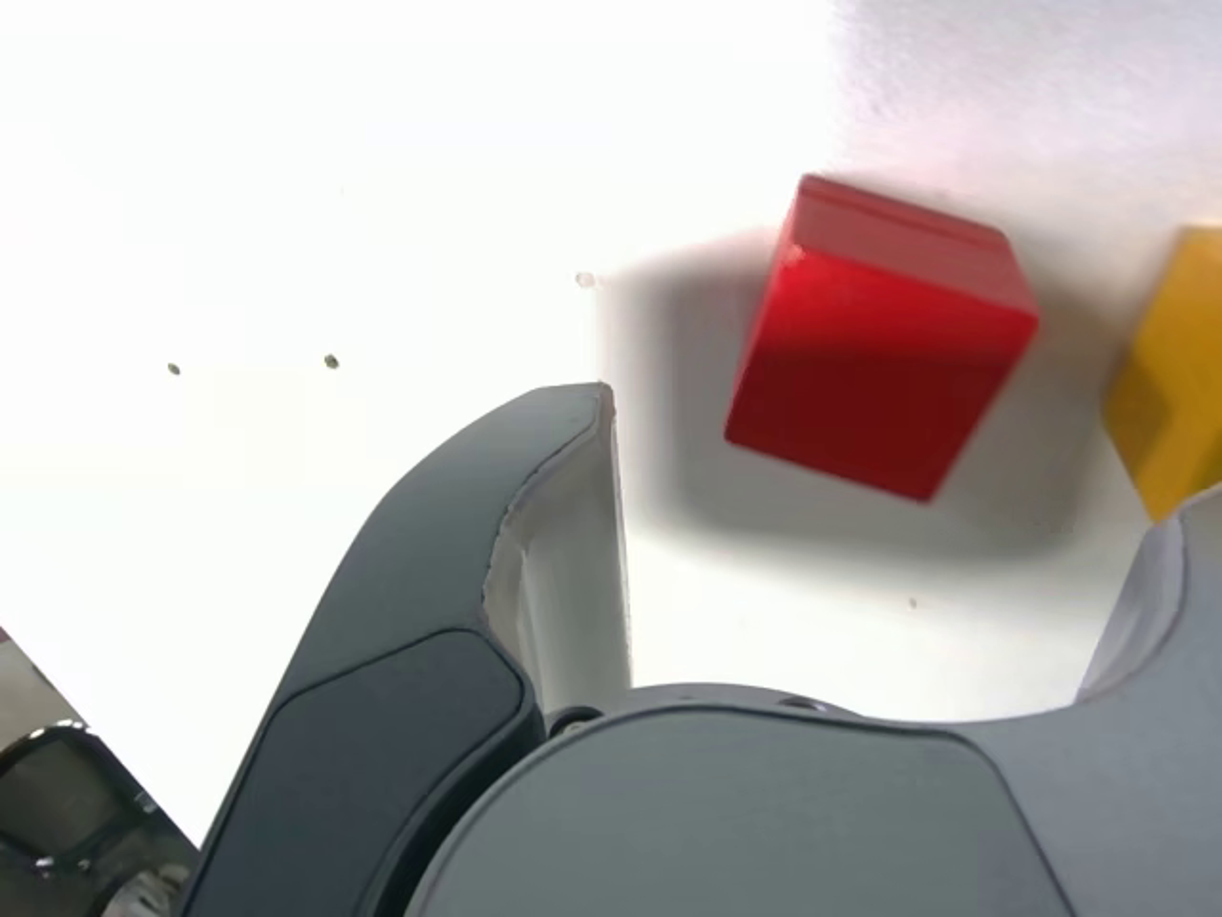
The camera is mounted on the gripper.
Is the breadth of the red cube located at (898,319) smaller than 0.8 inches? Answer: No
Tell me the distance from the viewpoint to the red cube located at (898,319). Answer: 0.117 meters
